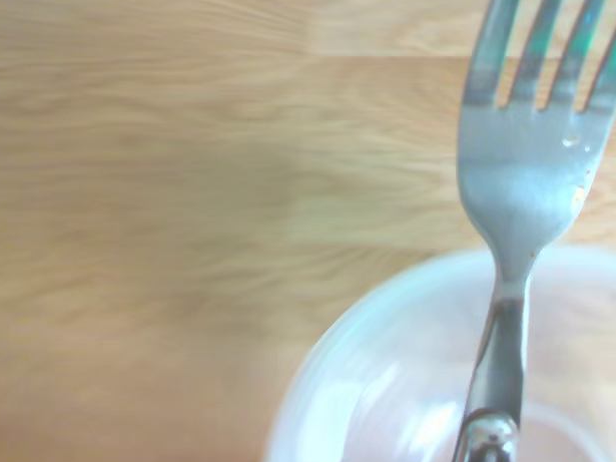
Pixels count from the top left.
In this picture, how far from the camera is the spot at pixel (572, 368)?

24.8 centimetres

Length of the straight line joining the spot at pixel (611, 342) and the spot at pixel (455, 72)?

13.6 centimetres

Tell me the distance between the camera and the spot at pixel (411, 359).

25.4 centimetres

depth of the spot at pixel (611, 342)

24.9 centimetres

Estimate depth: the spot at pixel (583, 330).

25.1 centimetres

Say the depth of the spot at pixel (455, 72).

27.9 centimetres

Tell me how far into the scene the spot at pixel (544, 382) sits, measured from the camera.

24.9 centimetres

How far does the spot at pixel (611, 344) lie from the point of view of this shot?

24.8 centimetres

